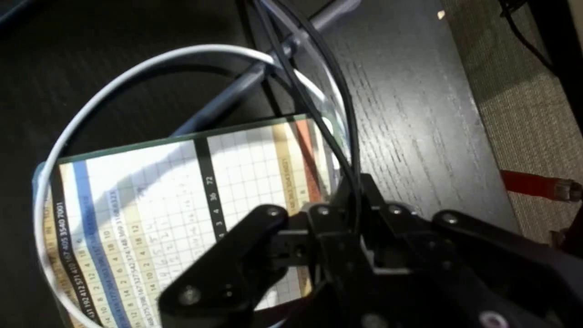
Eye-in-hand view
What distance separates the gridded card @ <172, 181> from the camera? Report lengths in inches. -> 6.7 inches.
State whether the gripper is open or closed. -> Unclear from this view
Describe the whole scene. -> A golf scorecard-like card with a printed grid and coloured stripes lies on a dark wood-grain table, with black and pale cables looping above it. Black gripper or robot parts with visible screws fill the bottom of the view. Beyond the table edge on the right there is a beige textured surface and a red object.
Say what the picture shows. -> A close view past black robot parts and looping cables of a gridded card with coloured stripes on a dark table.
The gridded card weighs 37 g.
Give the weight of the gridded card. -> 37 g
